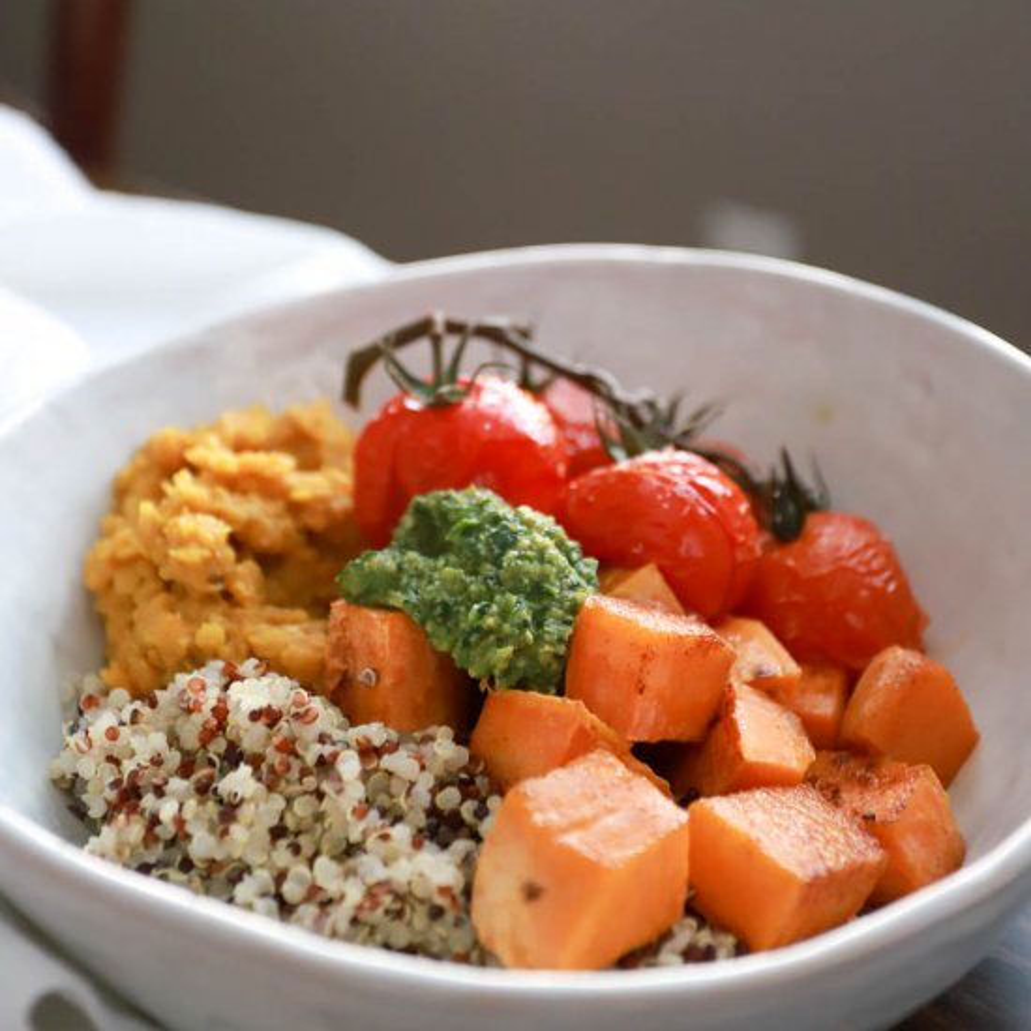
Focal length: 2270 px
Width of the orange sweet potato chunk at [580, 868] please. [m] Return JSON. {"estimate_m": 0.026}
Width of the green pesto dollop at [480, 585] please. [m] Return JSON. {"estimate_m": 0.033}
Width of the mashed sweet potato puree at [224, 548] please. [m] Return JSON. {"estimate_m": 0.056}
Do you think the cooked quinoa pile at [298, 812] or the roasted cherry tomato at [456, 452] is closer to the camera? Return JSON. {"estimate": "cooked quinoa pile"}
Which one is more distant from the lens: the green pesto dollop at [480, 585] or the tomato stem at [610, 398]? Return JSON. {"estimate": "tomato stem"}
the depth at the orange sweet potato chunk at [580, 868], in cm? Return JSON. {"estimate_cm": 28.8}
